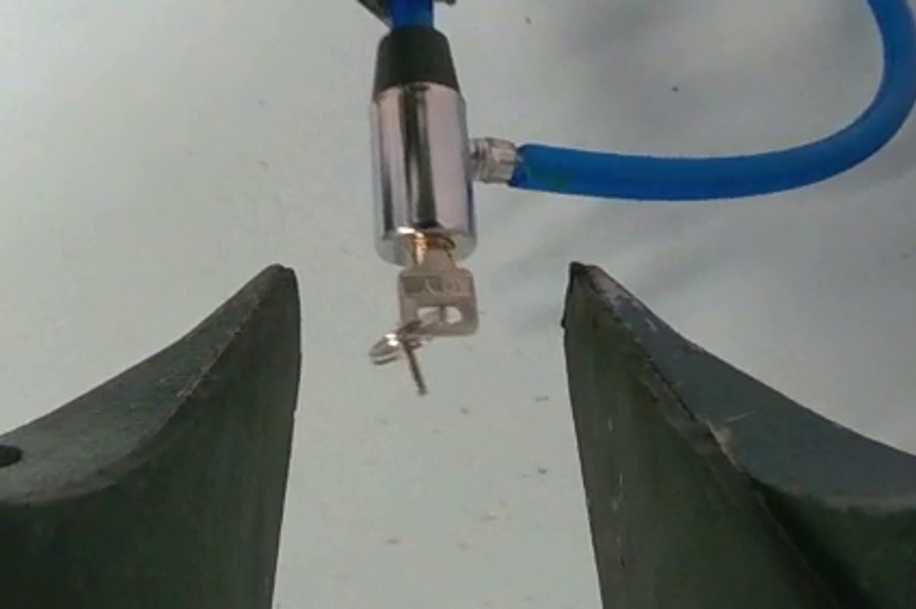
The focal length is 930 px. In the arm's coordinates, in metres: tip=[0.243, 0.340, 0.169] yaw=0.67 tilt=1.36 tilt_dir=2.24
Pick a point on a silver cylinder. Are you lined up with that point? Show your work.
Silver cylinder: at (418, 111)
Spot straight below the gripper: (423, 462)
Gap right in the picture: about -0.002 m
Gap up in the picture: about 0.063 m
Picture right, in the arm's axes = (cos(yaw), sin(yaw)) = (cos(0.67), sin(0.67)) = (0.784, 0.621)
Picture up, in the arm's axes = (-sin(yaw), cos(yaw)) = (-0.621, 0.784)
Move = gap right * picture right + gap up * picture up = -0.002 * (0.784, 0.621) + 0.063 * (-0.621, 0.784) = (-0.041, 0.048) m
Target = tip + move = (0.243, 0.340) + (-0.041, 0.048) = (0.202, 0.388) m
Length of the move = sqrt((-0.041)^2 + 0.048^2) = 0.063 m
Lined up (within 0.02 m)? 0.063 >= 0.02, so no
